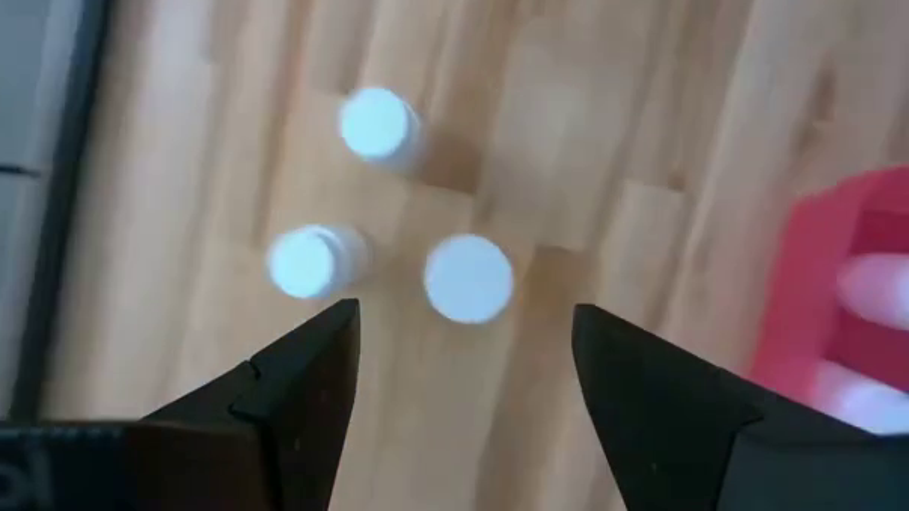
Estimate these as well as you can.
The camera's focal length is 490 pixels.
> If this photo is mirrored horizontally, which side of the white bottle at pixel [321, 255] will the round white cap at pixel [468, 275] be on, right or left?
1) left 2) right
1) left
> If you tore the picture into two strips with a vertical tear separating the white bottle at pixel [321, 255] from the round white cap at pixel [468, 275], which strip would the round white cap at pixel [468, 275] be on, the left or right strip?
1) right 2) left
1) right
